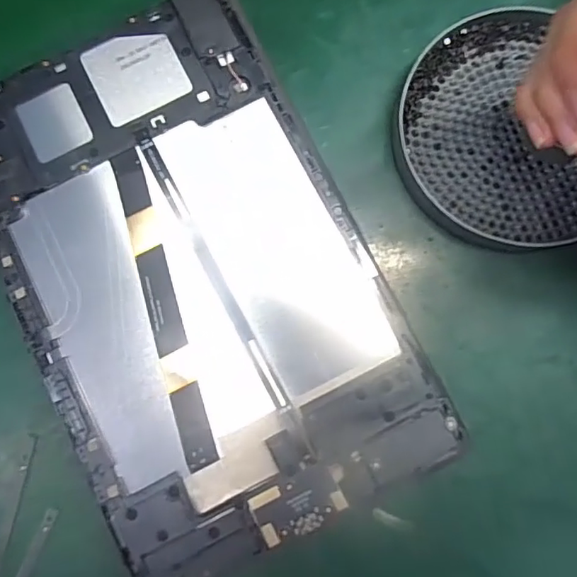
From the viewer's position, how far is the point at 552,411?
10.74 inches

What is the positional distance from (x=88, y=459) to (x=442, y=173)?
0.210m

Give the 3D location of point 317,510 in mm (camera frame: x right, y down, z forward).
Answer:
(11, 92, 240)

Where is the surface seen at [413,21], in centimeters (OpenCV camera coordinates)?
(6.5, -14.0, 28.5)

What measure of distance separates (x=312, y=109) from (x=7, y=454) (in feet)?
0.745

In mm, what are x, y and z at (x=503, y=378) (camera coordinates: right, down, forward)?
(102, 42, 275)

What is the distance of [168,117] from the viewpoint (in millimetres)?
255

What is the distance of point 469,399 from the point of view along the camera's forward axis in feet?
0.899

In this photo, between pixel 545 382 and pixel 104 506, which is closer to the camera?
pixel 104 506

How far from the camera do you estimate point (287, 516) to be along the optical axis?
239 millimetres

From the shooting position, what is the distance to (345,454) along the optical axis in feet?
0.796

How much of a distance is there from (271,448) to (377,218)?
12.2 cm

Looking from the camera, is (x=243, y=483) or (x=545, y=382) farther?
(x=545, y=382)

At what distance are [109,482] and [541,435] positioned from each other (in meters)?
0.196

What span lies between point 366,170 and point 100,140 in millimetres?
133

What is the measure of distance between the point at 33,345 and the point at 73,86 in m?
0.125

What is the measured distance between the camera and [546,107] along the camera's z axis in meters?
0.202

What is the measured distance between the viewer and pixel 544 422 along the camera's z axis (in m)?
0.272

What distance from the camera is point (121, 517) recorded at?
239 millimetres

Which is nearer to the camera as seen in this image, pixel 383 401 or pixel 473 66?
pixel 383 401

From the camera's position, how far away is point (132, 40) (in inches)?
10.08
